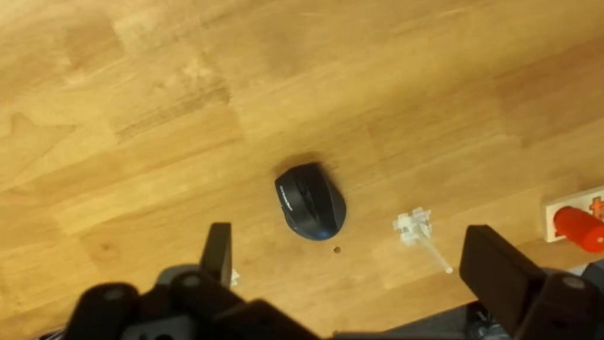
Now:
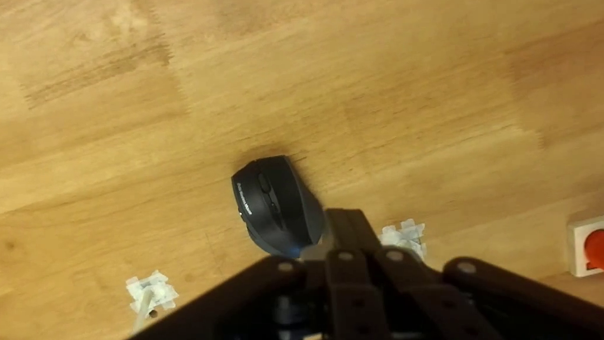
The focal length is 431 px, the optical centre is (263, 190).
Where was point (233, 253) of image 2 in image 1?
[280, 241]
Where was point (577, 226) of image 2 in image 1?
[548, 205]
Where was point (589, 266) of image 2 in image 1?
[556, 234]
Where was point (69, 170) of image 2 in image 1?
[151, 188]
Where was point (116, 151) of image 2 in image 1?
[189, 171]
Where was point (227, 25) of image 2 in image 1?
[275, 69]
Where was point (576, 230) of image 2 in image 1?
[547, 208]
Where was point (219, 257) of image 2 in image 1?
[270, 245]
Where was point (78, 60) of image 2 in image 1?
[157, 103]
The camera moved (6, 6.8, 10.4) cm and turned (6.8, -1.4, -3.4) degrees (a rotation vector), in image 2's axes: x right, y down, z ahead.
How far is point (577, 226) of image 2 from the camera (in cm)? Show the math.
Same point in image 1: (548, 205)
Lens distortion: small
With the camera's turn undone = (548, 205) rotated by (-6.8, 1.4, 3.4) degrees = (564, 275)
Parallax in y = 275 - 226 = 49 px
Pixels from centre = 275 - 190 = 85 px
Depth = (focal length · move down - pixels from centre · move ahead) / parallax = (431 · 6.8 - 85 · 10.4) / 49 = (2930.8 - 884) / 49 = 2046.8 / 49 = 41.8 cm
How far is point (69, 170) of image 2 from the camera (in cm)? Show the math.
Same point in image 1: (151, 188)
Lens distortion: small
With the camera's turn undone = (151, 188) rotated by (-6.8, 1.4, 3.4) degrees = (160, 233)
Parallax in x = 160 - 69 = 91 px
Pixels from centre = 160 - 263 = -103 px
Depth = (focal length · move right - pixels from centre · move ahead) / parallax = (431 · 6 - (-103) · 10.4) / 91 = (2586 - (-1071.2)) / 91 = 3657.2 / 91 = 40.2 cm
